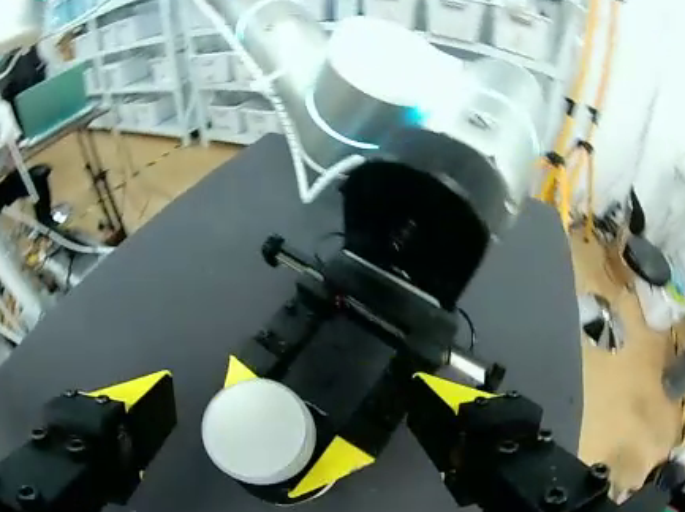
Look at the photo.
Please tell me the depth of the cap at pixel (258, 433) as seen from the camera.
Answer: It's 10 centimeters away.
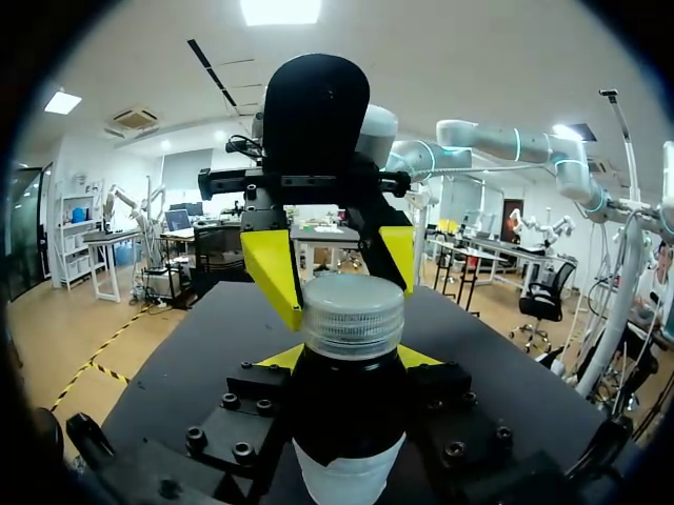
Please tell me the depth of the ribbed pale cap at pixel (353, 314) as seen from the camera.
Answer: It's 7 centimeters away.
